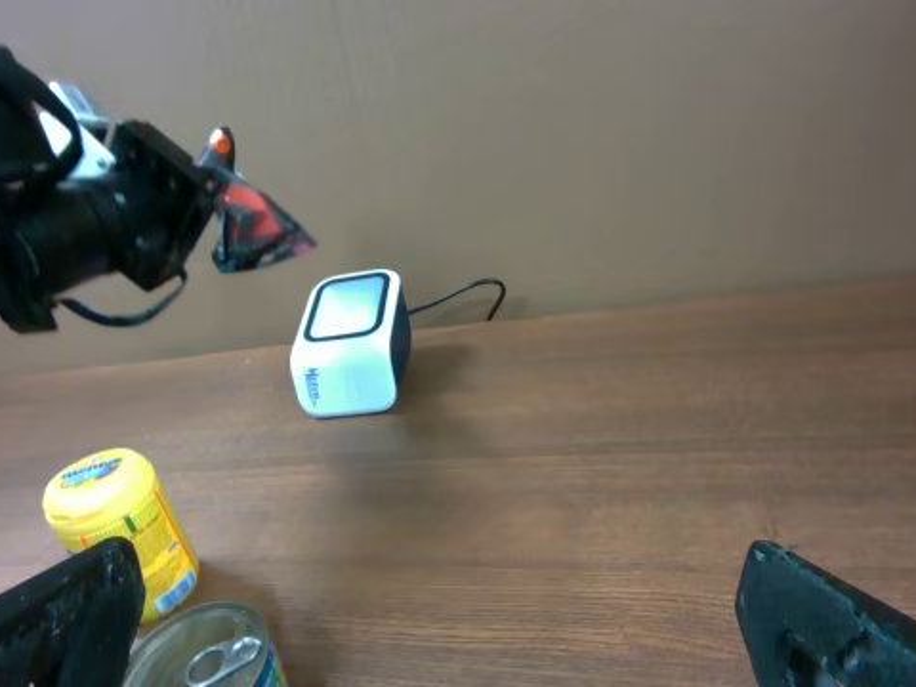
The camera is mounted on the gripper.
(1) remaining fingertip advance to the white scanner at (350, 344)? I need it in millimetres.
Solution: 395 mm
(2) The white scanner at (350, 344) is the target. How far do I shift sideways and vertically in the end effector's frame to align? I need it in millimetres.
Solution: Left 78 mm, then down 145 mm
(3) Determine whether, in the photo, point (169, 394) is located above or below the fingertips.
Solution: Above
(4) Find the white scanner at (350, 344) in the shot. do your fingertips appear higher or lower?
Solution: Lower
